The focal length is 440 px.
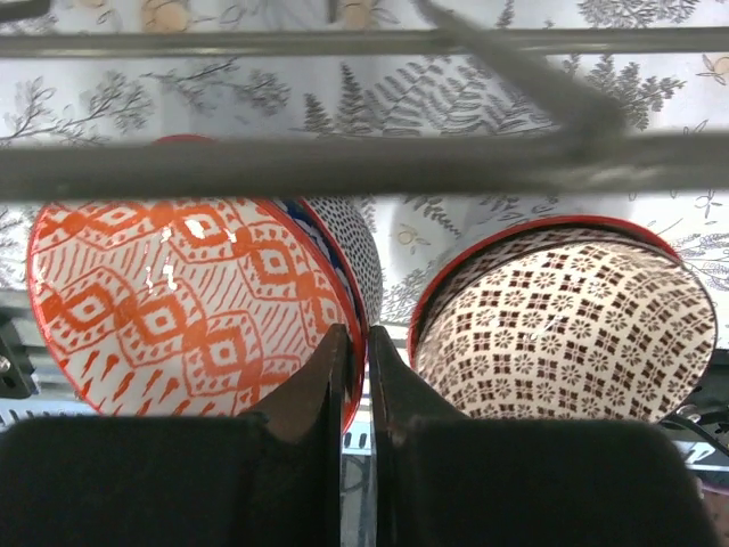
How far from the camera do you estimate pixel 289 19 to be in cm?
16.9

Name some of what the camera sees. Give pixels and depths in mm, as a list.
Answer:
- orange bowl (172, 309): 172 mm

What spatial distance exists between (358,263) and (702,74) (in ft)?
0.546

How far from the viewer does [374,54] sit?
6.94 inches

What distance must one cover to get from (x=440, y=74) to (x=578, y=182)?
85mm

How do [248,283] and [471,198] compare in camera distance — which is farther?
[471,198]

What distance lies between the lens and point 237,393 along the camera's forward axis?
0.558 ft

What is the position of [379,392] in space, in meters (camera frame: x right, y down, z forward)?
(0.003, 0.024, 0.093)

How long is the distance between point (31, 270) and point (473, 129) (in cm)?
17.7

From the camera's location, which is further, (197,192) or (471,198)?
(471,198)

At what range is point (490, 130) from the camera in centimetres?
19.5

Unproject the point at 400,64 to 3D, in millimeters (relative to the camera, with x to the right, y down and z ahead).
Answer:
(14, -88, 178)

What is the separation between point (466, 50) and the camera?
6.92 inches

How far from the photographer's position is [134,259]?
0.535 ft

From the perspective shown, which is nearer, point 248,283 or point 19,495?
point 19,495

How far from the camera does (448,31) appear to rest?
17.2 cm

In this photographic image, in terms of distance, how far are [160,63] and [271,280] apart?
100mm

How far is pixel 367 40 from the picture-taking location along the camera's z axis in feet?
0.568
